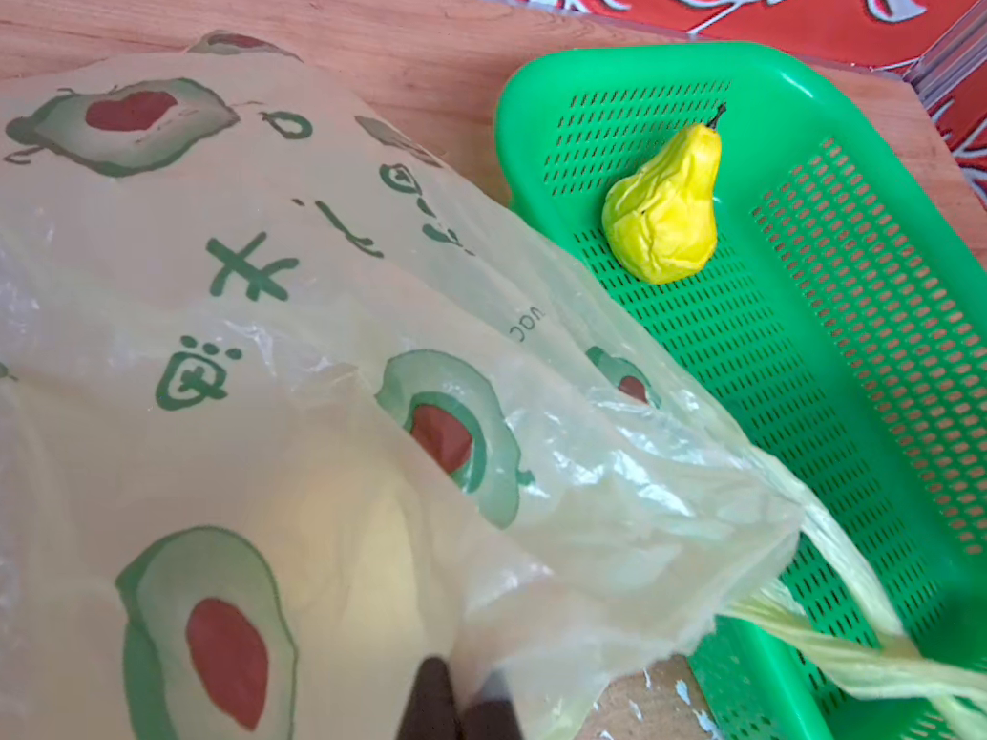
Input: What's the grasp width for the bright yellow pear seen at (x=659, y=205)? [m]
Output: 0.060 m
